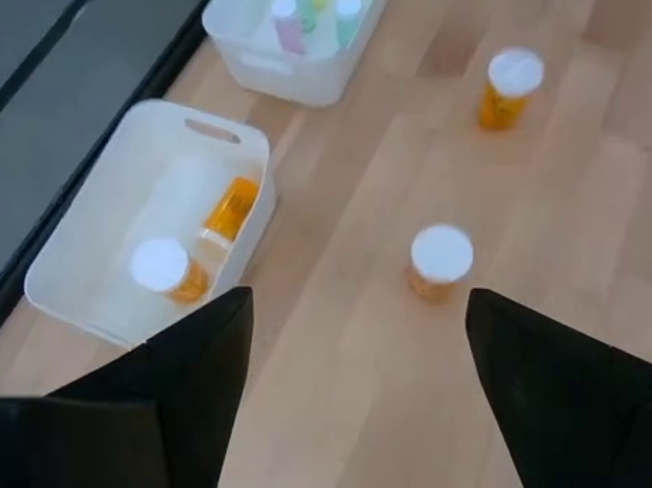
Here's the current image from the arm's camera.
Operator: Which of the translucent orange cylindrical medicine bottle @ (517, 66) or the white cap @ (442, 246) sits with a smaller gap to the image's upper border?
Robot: The translucent orange cylindrical medicine bottle.
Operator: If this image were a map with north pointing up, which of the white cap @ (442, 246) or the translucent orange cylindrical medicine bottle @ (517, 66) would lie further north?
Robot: The translucent orange cylindrical medicine bottle.
